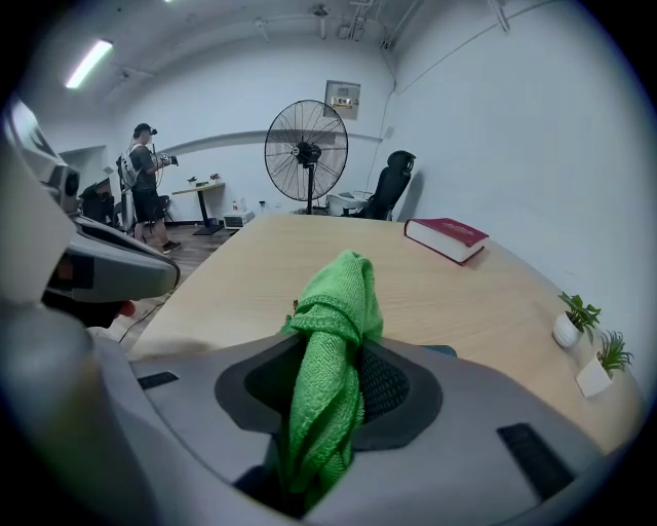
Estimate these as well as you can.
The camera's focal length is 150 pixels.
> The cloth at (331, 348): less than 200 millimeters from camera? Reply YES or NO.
YES
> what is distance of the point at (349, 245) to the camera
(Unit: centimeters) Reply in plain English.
Along the camera's viewing axis, the point at (349, 245) is 32.2 centimeters out.
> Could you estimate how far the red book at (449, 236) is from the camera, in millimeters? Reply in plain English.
The camera is separated from the red book at (449, 236) by 299 millimeters.
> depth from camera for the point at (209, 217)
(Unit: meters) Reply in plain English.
Looking through the camera, the point at (209, 217) is about 2.327 meters away.
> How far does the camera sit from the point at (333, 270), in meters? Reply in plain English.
Along the camera's viewing axis, the point at (333, 270) is 0.104 meters out.
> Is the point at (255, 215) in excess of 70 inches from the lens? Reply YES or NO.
YES
